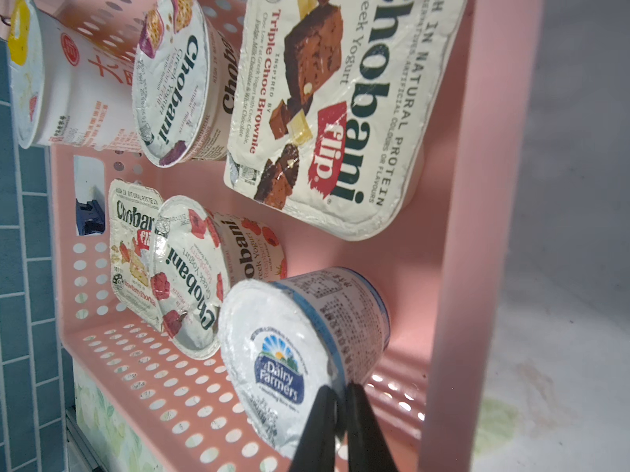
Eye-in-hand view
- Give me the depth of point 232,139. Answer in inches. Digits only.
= 6.1
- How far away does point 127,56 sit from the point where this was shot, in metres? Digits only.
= 0.242
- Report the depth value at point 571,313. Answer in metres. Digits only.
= 0.102
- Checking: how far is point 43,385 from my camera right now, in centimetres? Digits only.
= 61.1
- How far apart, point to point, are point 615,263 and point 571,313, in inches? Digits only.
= 0.9
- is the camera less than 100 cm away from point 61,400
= yes
